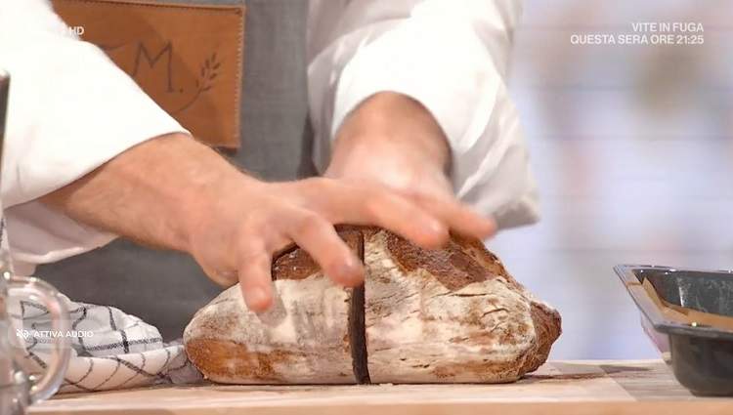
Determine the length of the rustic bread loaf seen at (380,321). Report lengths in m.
0.26 meters.
